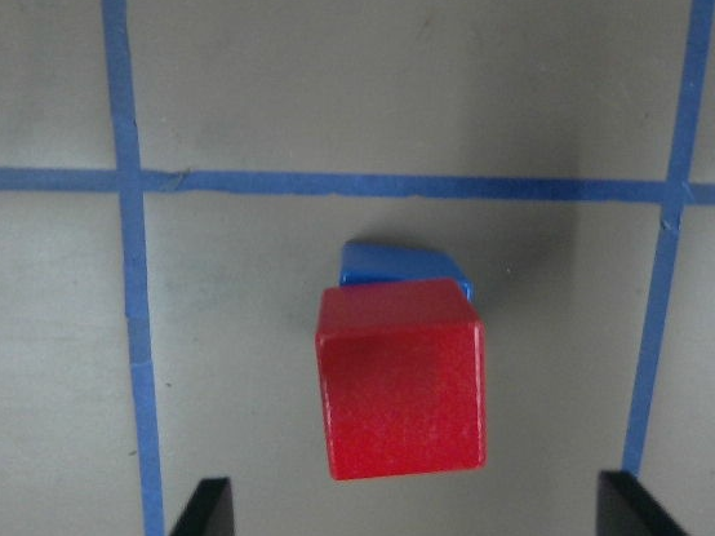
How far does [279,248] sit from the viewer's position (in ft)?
0.868

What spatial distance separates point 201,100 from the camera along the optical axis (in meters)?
0.248

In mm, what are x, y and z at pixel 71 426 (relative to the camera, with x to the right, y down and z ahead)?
(-135, 75, 284)

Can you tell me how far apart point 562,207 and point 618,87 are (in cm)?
5.4

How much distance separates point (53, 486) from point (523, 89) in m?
0.285

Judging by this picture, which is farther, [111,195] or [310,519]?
[310,519]

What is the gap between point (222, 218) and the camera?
0.261 m

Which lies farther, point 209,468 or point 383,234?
point 209,468

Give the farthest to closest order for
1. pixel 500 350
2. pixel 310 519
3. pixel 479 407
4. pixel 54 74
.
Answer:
pixel 310 519
pixel 500 350
pixel 54 74
pixel 479 407

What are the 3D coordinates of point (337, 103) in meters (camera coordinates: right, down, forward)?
(-0.008, -0.068, 0.250)

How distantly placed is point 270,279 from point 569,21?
0.166 meters

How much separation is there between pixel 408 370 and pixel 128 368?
0.161m

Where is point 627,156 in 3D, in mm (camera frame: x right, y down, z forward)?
(117, -48, 258)

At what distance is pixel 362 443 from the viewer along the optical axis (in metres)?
0.175

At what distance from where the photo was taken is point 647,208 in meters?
0.263

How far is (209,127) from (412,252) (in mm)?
100

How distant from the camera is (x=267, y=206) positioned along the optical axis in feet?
0.852

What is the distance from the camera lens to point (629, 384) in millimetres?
285

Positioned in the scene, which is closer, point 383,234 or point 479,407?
point 479,407

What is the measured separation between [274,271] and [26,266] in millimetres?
108

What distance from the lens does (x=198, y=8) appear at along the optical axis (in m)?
0.239

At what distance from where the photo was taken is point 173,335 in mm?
274

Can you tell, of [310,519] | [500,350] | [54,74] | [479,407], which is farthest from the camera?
[310,519]
